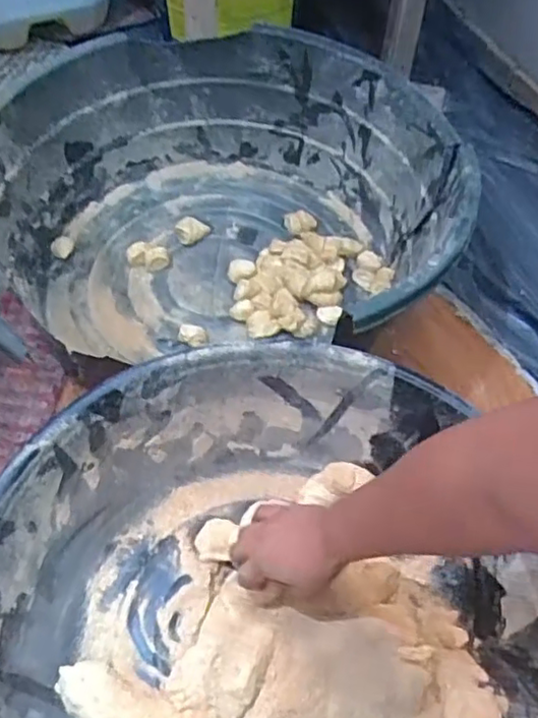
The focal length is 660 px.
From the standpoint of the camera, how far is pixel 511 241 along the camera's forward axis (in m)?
1.041

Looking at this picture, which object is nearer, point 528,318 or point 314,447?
point 314,447

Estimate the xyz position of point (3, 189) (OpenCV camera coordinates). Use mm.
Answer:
(-368, -234, 919)

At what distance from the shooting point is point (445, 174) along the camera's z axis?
87.5cm

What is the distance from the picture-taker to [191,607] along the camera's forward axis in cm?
69.0

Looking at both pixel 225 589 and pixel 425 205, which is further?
pixel 425 205

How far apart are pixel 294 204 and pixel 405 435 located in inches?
20.06

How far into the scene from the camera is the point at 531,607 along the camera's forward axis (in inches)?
24.85

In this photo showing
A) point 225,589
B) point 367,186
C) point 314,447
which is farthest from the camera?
point 367,186

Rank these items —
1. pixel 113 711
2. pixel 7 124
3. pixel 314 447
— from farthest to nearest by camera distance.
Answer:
pixel 7 124 > pixel 314 447 > pixel 113 711

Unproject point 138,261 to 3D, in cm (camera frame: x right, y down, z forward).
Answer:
(-19.8, -14.6, 100.6)

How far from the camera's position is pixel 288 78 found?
1.030m

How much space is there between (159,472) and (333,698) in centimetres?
30.2

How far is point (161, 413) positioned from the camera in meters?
0.728

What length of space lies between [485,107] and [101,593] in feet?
3.637

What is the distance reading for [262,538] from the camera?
0.631 metres

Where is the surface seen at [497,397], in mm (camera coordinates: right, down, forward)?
(307, 52, 894)

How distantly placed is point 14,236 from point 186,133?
1.116 ft

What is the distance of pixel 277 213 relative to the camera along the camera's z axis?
1098 mm

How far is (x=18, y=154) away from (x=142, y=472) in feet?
1.648

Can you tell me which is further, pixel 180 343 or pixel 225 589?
pixel 180 343

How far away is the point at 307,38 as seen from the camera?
0.983 meters

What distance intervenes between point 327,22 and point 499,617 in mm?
1380
